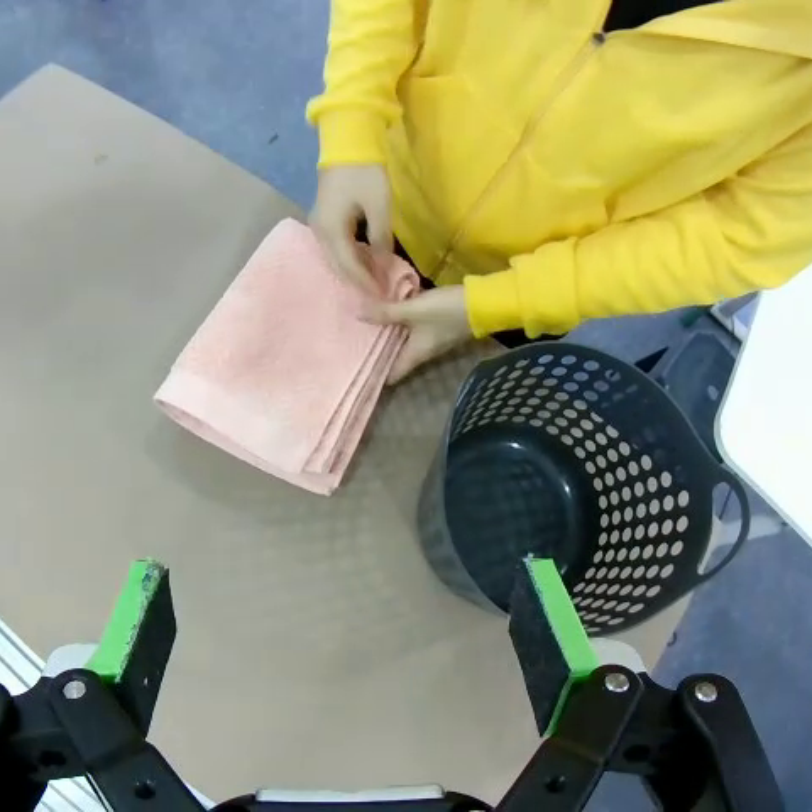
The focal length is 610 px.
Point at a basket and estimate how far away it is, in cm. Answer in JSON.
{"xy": [567, 460], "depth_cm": 63.3}
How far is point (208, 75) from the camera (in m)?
1.932
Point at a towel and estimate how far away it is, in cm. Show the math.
Pixel: (278, 379)
Edge pixels: (214, 308), (374, 405)
Span in pixels = sqrt((374 - 214)^2 + (405 - 308)^2) = 187 px
Actual span ≈ 19.3 cm
Distance = focal length * actual span / span in pixels = 610 * 19.3 / 187 = 63.0 cm
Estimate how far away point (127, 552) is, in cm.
60.8
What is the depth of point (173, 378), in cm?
59.9
